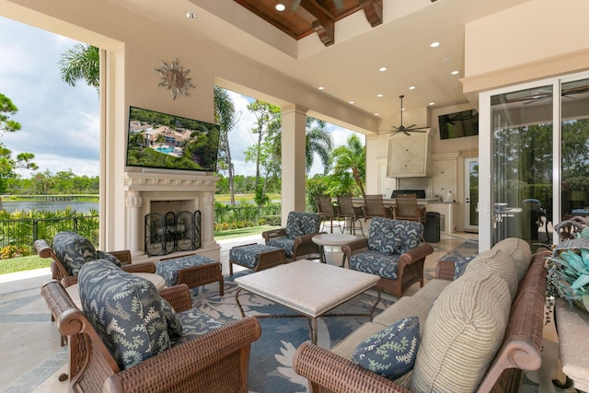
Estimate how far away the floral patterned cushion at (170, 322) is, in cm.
146.6
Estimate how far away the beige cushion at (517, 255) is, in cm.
175.2
